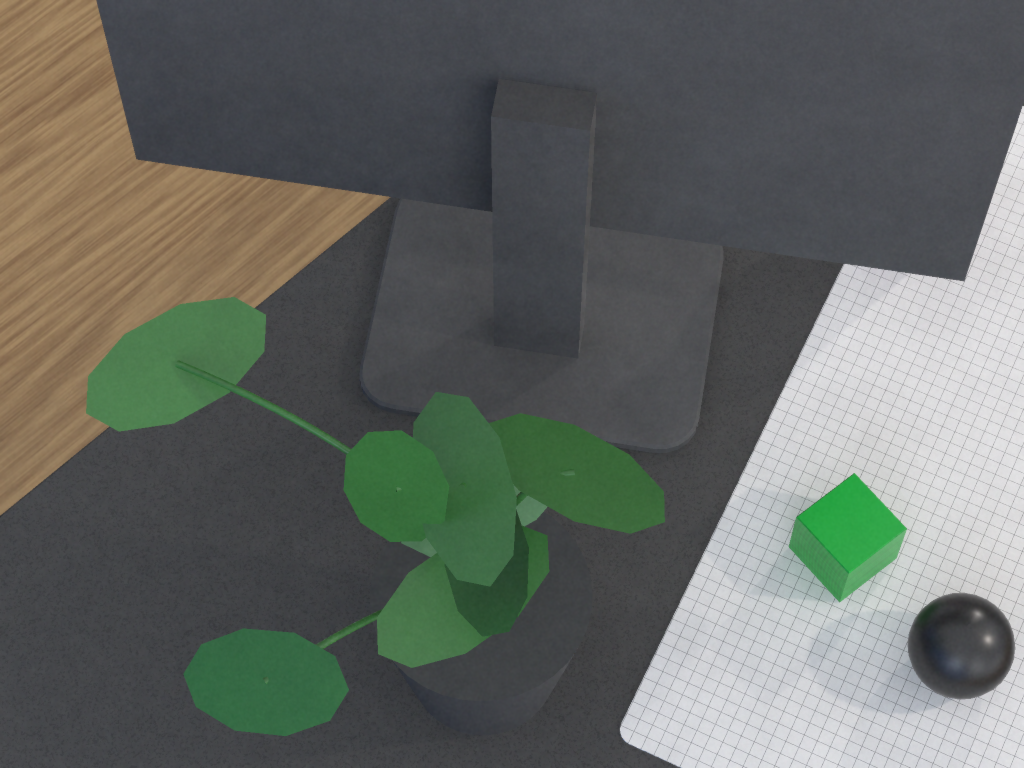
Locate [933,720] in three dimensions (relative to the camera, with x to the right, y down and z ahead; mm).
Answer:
(254, 203, 1500)

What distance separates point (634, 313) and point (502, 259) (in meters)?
0.144

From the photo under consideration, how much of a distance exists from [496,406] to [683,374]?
4.80 inches

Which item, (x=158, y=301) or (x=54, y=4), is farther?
(x=54, y=4)

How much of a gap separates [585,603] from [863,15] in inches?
14.58

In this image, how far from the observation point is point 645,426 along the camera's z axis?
157.9 cm

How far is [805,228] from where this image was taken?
146.3 centimetres

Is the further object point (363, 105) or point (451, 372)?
point (451, 372)

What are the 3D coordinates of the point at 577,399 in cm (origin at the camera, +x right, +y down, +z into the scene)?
(4.2, 1.0, 158.8)

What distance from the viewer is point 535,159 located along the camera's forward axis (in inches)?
54.95

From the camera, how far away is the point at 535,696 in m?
1.423

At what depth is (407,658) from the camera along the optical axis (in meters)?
1.305

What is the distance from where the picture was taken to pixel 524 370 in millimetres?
1597

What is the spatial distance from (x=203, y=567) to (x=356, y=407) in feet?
0.473

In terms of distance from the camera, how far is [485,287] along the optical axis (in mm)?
1624

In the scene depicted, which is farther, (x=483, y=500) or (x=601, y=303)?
(x=601, y=303)

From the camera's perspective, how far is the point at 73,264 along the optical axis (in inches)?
94.21
